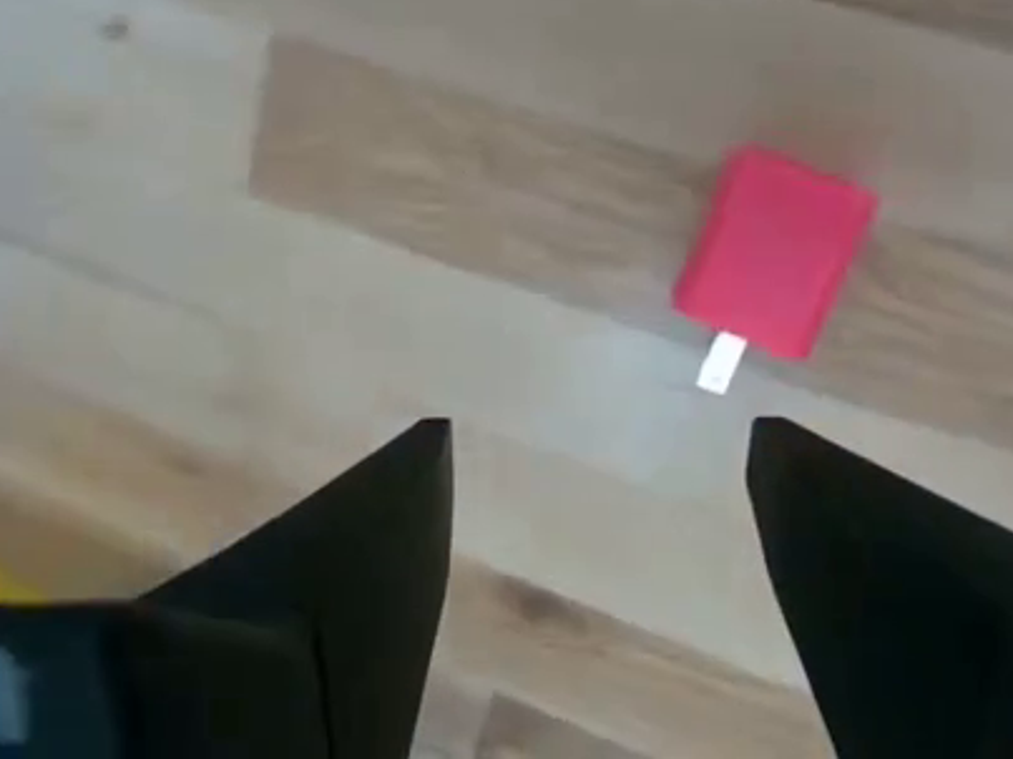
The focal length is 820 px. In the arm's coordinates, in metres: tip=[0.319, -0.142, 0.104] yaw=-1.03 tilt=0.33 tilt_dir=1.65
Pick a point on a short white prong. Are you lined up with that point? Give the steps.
Short white prong: at (722, 363)
Spot straight below the gripper: (687, 327)
Gap right in the image ≈ 0.006 m
Gap up in the image ≈ -0.015 m
Image right, in the arm's axes = (cos(yaw), sin(yaw)) = (cos(-1.03), sin(-1.03)) = (0.515, -0.857)
Image up, in the arm's axes = (-sin(yaw), cos(yaw)) = (0.857, 0.515)
Move = gap right × image right + gap up × image up = 0.006 × (0.515, -0.857) + (-0.015) × (0.857, 0.515) = (-0.010, -0.013) m
New position = tip + move = (0.319, -0.142) + (-0.010, -0.013) = (0.309, -0.155) m
Distance to move = √((-0.010)² + (-0.013)²) = 0.016 m
Lined up (within 0.02 m)? 0.016 < 0.02, so yes
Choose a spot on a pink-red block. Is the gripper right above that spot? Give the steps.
Pink-red block: at (775, 252)
Spot straight below the gripper: (687, 327)
Gap right in the image ≈ 0.019 m
Gap up in the image ≈ 0.018 m
Image right, in the arm's axes = (cos(yaw), sin(yaw)) = (cos(-1.03), sin(-1.03)) = (0.515, -0.857)
Image up, in the arm's axes = (-sin(yaw), cos(yaw)) = (0.857, 0.515)
Move = gap right × image right + gap up × image up = 0.019 × (0.515, -0.857) + 0.018 × (0.857, 0.515) = (0.025, -0.007) m
New position = tip + move = (0.319, -0.142) + (0.025, -0.007) = (0.344, -0.149) m
Distance to move = √(0.025² + (-0.007)²) = 0.026 m
Lined up (within 0.02 m)? 0.026 ≥ 0.02, so no
